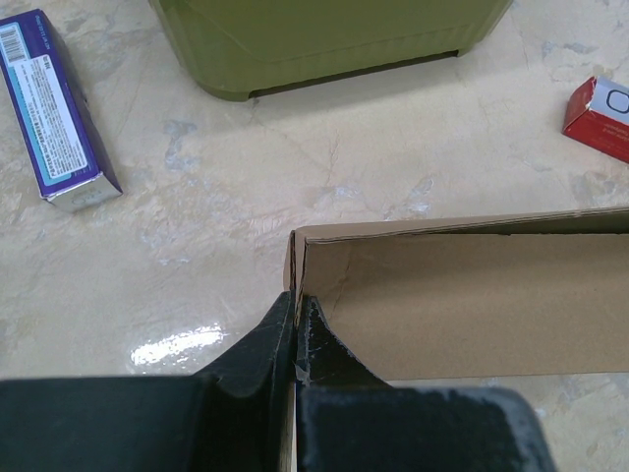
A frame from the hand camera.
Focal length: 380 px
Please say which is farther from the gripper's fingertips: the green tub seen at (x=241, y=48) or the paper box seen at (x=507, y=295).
The green tub.

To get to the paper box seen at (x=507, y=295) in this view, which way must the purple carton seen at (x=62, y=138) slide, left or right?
Right.

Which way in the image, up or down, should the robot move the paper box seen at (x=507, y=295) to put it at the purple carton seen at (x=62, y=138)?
Up.

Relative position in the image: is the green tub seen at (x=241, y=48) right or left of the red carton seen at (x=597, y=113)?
Left.

